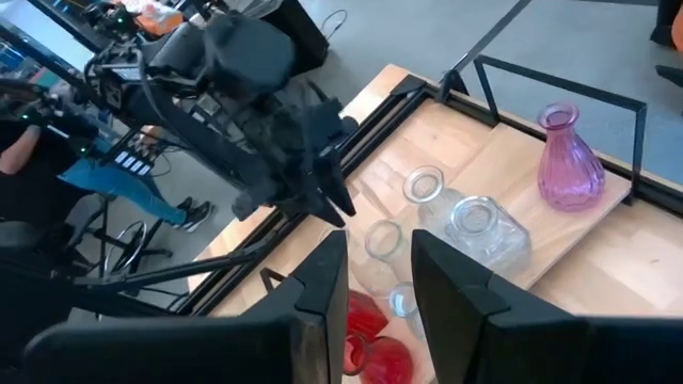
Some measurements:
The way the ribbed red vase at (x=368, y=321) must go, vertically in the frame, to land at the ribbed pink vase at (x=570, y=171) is up.
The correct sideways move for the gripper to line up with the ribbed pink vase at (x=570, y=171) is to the right.
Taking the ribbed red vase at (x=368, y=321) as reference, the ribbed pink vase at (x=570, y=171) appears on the right side in the photo.
